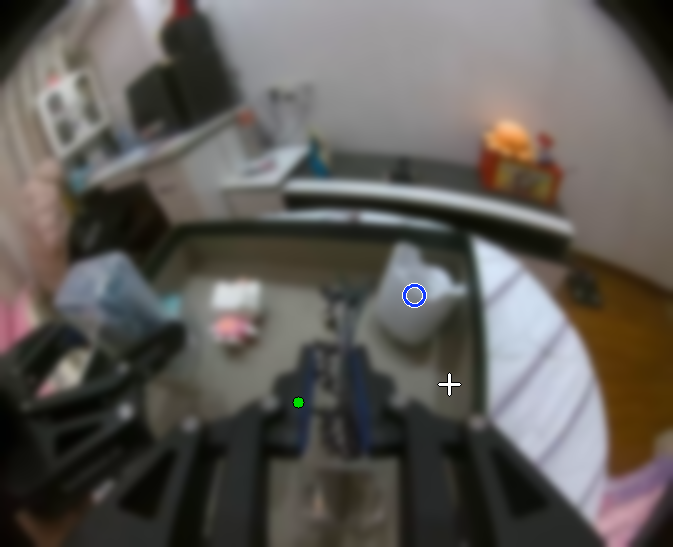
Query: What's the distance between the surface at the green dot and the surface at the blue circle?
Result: In the real scene, the surface at the green dot and the surface at the blue circle are separated by 10.0 cm, point to point.
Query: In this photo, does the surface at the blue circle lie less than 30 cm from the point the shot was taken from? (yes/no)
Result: Yes.
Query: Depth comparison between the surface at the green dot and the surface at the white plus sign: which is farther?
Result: Checking the surface at the green dot against the surface at the white plus sign, the farther from the camera turns out to be the surface at the white plus sign.
